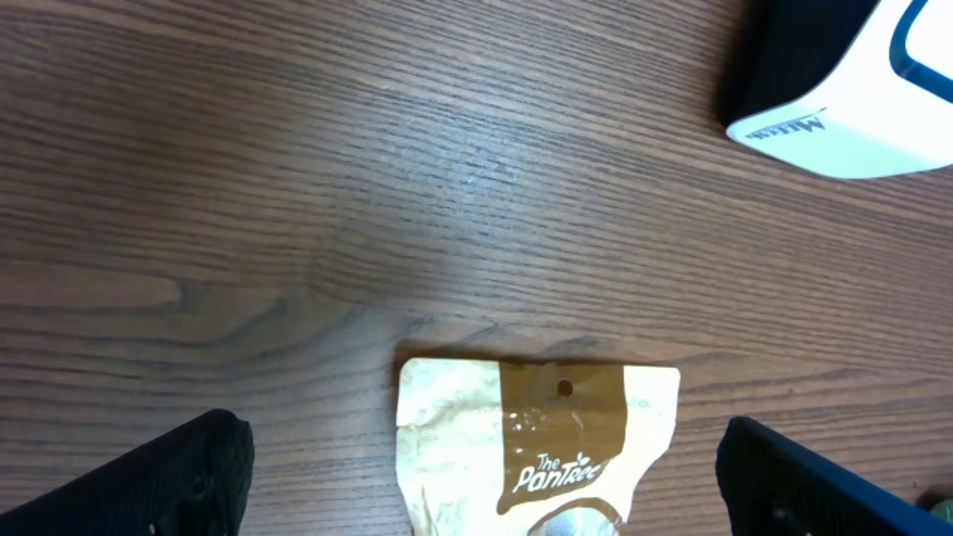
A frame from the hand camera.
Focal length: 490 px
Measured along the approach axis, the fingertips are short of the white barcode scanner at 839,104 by 11.5 centimetres.
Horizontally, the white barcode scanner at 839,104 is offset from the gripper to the right.
